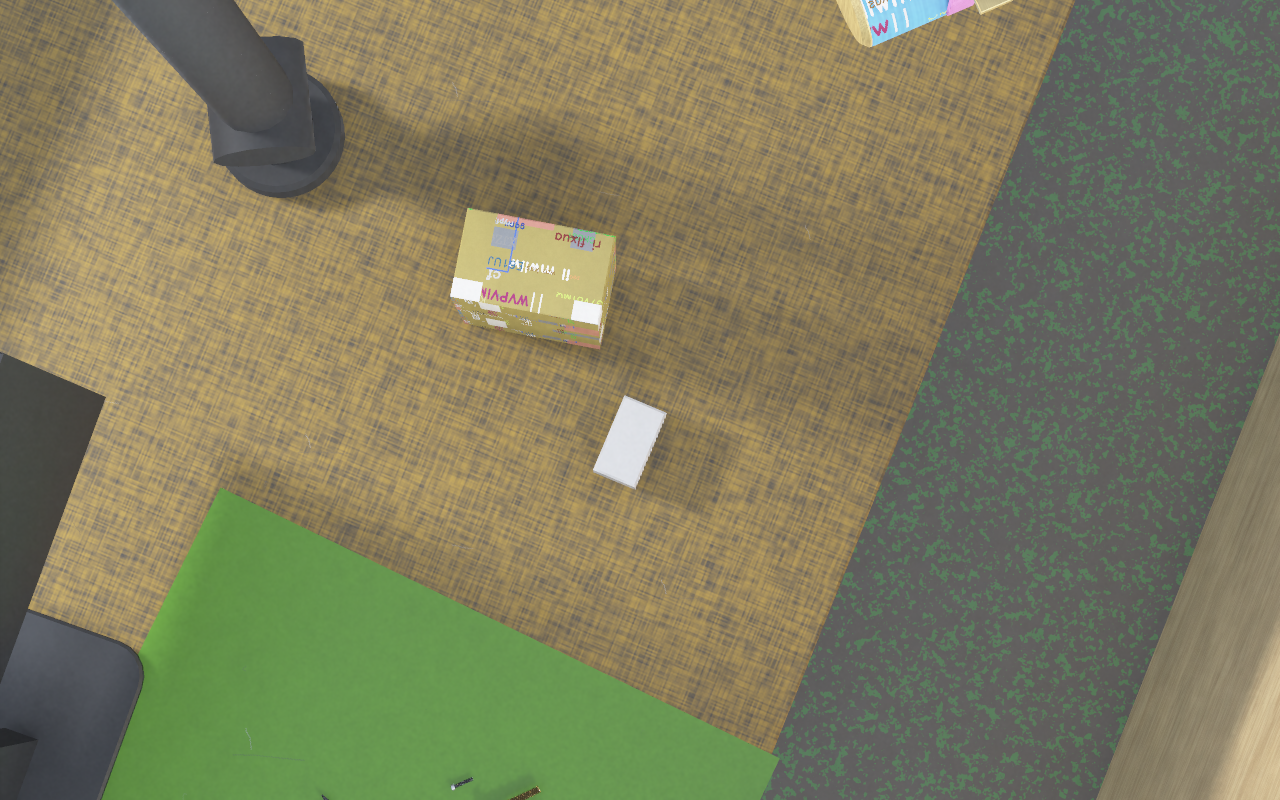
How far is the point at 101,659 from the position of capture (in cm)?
204.1

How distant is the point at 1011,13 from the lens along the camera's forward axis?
2.09 metres

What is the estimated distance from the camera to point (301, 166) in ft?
6.70

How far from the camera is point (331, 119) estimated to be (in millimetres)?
2046

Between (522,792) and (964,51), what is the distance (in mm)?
612

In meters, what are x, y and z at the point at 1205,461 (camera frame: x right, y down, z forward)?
(0.534, 0.058, 2.761)

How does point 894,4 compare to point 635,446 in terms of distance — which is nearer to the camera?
point 894,4

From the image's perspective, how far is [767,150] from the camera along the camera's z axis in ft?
6.83

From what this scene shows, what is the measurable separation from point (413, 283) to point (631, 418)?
7.35 inches

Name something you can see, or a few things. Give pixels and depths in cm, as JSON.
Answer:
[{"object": "block", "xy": [629, 442], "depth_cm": 202.9}]

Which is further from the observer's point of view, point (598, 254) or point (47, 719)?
point (47, 719)

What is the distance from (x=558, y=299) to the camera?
1.90 meters

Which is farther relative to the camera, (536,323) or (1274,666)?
(1274,666)

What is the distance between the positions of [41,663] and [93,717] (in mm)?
53

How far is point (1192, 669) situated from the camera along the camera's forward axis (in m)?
2.54

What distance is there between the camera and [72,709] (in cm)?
203.9

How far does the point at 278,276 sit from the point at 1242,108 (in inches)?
43.75

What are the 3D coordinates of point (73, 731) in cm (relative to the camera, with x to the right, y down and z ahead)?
(-39.5, 23.1, 203.7)
